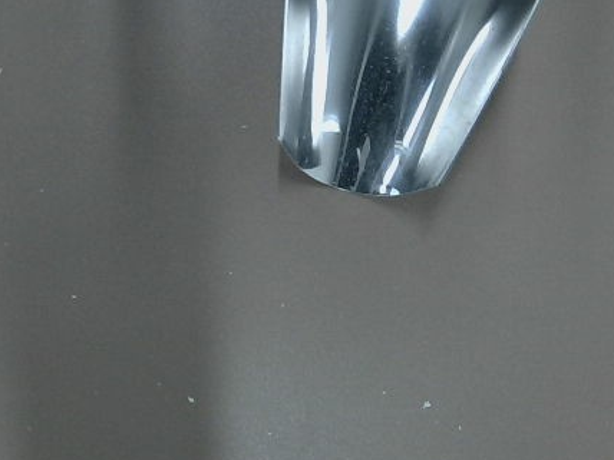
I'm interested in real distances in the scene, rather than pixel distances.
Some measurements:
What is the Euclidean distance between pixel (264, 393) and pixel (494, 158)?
Estimated: 14 cm.
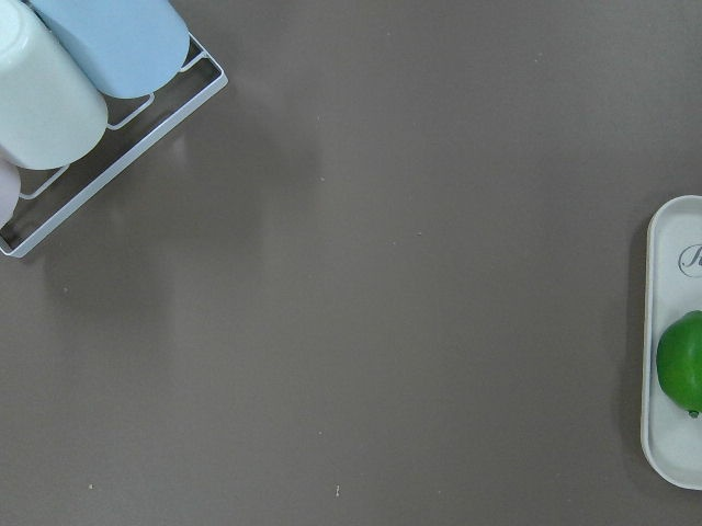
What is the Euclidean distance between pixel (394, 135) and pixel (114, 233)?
Estimated: 24 cm.
